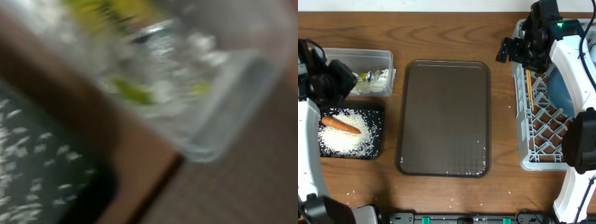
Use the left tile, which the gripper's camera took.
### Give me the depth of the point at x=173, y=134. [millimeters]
214 mm

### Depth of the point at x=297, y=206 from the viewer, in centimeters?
38.6 cm

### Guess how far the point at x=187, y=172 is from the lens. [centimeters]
32.1 cm

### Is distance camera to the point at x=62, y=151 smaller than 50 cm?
Yes

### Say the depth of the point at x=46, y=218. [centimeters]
27.5 cm

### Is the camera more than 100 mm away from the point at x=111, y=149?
Yes

